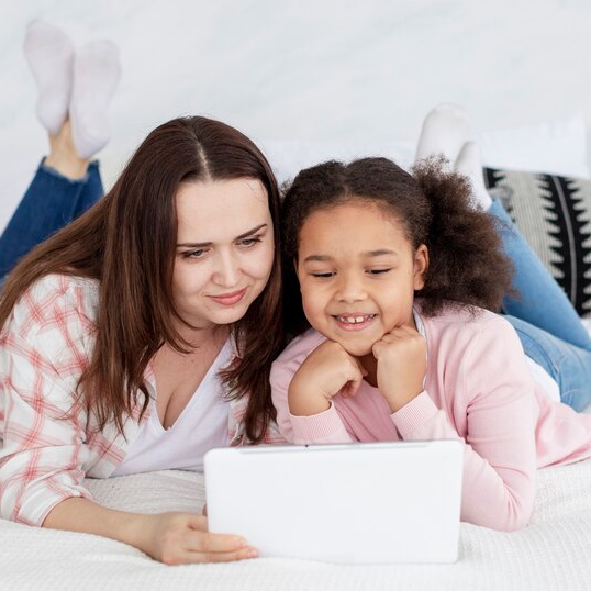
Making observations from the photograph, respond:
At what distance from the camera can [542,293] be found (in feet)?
7.34

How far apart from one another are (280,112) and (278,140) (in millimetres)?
187

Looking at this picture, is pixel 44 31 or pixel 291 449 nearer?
pixel 291 449

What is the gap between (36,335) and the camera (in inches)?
64.9

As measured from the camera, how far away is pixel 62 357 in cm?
164

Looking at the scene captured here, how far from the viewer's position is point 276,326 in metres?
1.77

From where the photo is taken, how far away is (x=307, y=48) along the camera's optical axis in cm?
325

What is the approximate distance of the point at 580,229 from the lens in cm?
267

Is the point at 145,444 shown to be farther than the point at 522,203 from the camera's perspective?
No

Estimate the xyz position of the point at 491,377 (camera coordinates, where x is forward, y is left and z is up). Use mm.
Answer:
(1566, -289, -120)

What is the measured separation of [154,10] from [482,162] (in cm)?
110

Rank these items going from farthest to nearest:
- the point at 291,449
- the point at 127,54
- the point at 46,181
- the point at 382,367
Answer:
the point at 127,54 > the point at 46,181 > the point at 382,367 > the point at 291,449

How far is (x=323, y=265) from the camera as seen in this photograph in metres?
1.59

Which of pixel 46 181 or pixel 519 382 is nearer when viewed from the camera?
pixel 519 382

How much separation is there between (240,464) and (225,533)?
0.13 m

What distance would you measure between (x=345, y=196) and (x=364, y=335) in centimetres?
22

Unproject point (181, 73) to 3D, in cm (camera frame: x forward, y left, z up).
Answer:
(326, 35, 69)

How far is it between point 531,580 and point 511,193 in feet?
5.17

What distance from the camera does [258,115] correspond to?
329 cm

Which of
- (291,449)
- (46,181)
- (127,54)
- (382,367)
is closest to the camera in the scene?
(291,449)

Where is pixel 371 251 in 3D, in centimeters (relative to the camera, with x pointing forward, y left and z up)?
(157, -11, 7)

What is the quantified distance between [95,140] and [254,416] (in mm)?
888

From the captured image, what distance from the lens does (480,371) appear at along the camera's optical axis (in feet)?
5.17
